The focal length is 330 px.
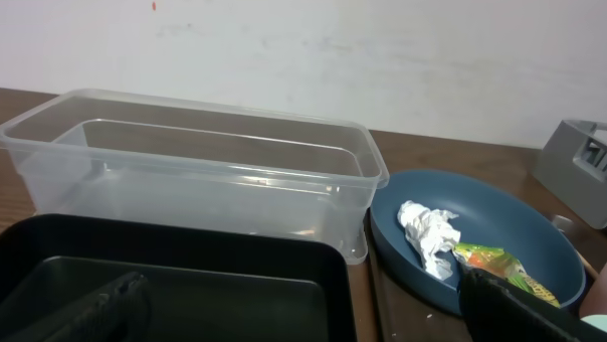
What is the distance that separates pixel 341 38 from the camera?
54.6 cm

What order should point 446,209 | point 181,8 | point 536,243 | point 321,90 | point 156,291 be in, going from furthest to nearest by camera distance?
point 321,90
point 181,8
point 446,209
point 536,243
point 156,291

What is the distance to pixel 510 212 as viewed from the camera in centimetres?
37.6

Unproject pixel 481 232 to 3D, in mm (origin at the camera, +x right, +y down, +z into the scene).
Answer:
(212, 73, 386)

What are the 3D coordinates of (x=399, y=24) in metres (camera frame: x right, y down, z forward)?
(0.159, -0.242, 0.539)

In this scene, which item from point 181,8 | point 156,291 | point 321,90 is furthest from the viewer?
point 321,90

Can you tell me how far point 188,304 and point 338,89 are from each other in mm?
443

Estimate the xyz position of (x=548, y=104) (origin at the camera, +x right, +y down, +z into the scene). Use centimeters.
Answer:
(46.8, -12.8, 61.9)

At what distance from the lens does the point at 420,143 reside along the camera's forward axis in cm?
61.4

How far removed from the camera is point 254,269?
297mm

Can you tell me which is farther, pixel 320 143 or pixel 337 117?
pixel 337 117

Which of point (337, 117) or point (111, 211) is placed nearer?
point (111, 211)

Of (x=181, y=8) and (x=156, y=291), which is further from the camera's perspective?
(x=181, y=8)

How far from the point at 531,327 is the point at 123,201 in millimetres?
290

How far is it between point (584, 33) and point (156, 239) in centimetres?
73.2

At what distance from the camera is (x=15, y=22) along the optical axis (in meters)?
0.518

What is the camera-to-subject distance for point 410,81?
1.928ft

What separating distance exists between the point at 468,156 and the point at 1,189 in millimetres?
682

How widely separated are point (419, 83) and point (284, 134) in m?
0.329

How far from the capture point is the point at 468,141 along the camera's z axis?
25.75 inches

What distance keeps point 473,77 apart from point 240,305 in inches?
21.91

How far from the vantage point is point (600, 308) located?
11.03 inches

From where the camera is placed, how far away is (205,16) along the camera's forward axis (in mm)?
523
